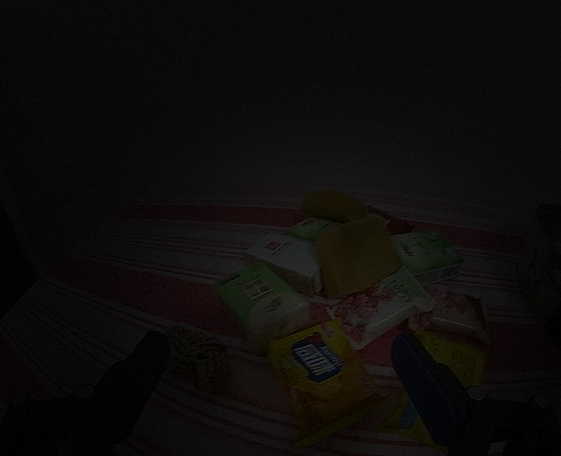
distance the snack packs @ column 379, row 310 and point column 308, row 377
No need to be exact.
Approx. 7 centimeters
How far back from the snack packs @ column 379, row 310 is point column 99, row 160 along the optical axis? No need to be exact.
Approx. 34 centimeters
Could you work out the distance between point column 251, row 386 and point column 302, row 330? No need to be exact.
Approx. 5 centimeters
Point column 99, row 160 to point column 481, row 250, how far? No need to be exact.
Approx. 72 centimeters
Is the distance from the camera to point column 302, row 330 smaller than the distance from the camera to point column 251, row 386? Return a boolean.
False
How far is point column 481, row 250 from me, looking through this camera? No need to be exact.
Approx. 24 centimeters
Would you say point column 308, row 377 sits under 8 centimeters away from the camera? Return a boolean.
False
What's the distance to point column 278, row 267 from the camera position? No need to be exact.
Approx. 23 centimeters
